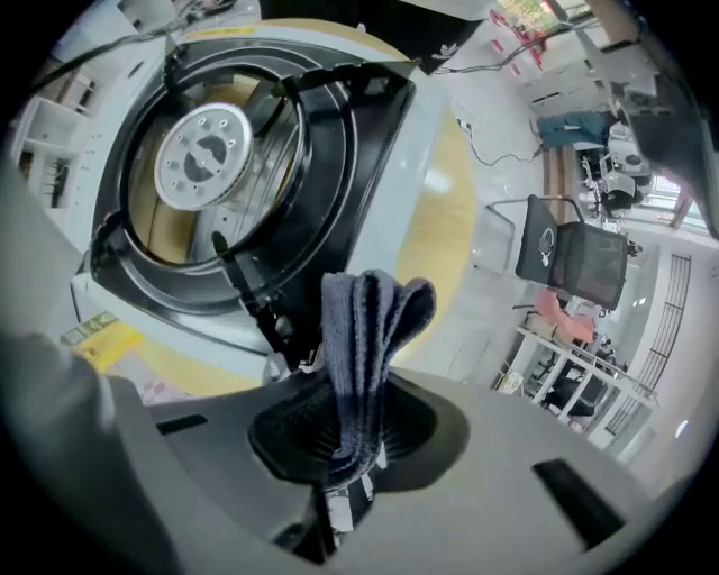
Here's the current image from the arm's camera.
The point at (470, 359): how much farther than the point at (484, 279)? 0.21 m farther.
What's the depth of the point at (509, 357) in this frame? I'd estimate 1.67 m.
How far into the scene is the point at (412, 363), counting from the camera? It's 1.23 m away.
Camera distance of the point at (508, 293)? Roughly 1.34 m.
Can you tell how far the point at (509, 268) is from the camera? Close to 1.26 m.
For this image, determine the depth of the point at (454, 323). Estimated at 1.24 m.
